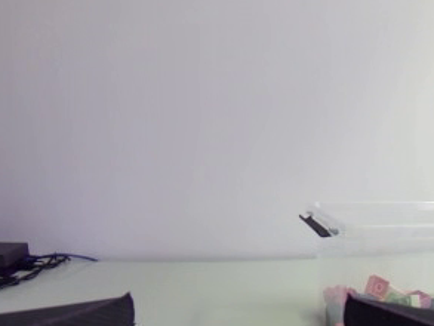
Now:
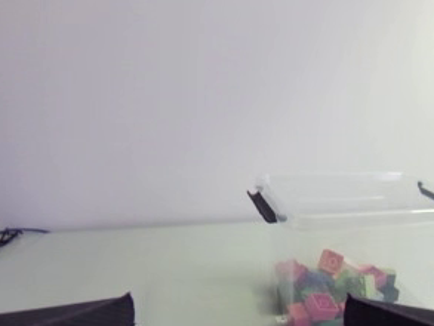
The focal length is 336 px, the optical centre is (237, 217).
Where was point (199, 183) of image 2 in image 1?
[248, 218]
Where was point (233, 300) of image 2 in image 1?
[281, 323]
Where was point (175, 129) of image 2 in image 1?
[226, 166]
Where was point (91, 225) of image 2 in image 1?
[139, 256]
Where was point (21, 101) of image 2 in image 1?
[77, 132]
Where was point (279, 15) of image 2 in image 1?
[322, 58]
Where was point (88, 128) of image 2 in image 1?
[142, 161]
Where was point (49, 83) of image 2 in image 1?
[105, 117]
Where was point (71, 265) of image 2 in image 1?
[120, 289]
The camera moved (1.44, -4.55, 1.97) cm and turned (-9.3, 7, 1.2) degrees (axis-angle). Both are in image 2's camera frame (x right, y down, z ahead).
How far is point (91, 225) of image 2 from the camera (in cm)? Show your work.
Match in image 1: (139, 256)
Lens distortion: too large to triangulate
Depth ≈ 75.5 cm
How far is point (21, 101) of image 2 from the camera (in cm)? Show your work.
Match in image 1: (77, 132)
Lens distortion: too large to triangulate
Depth ≈ 62.1 cm
